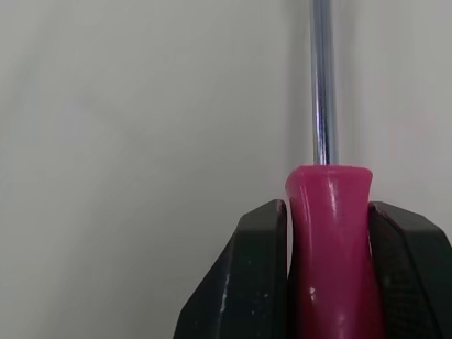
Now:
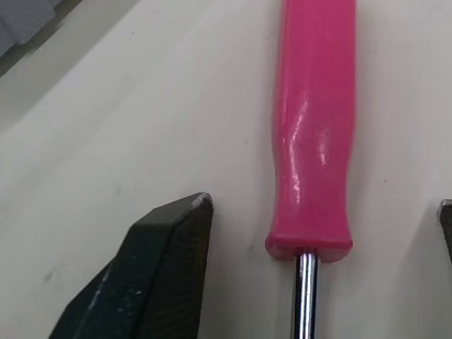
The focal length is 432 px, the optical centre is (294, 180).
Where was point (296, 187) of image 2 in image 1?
moved
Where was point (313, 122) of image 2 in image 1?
moved
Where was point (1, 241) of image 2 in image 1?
out of view
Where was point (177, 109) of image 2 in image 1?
out of view
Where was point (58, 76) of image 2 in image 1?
out of view
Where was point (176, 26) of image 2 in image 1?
out of view
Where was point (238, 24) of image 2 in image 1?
out of view
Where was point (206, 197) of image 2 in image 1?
moved
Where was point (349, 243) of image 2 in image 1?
moved
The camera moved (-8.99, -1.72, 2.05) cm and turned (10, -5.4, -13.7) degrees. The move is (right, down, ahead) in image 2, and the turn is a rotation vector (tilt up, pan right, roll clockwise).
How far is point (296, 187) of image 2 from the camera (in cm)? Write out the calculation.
In image 1: it moved, so can't triangulate
Estimated depth ≈ 9.3 cm
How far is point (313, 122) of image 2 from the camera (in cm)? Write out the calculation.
In image 1: it moved, so can't triangulate
Estimated depth ≈ 9.8 cm
